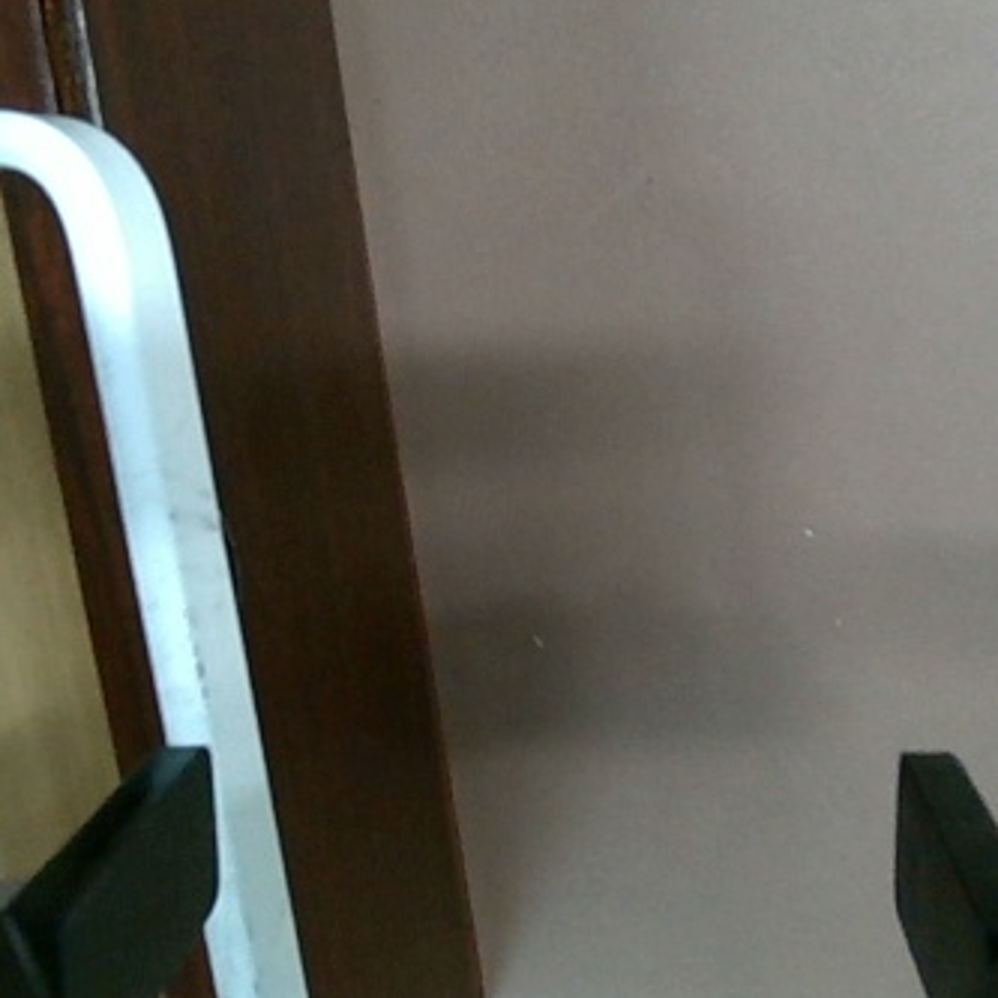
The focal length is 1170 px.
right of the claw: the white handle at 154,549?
No
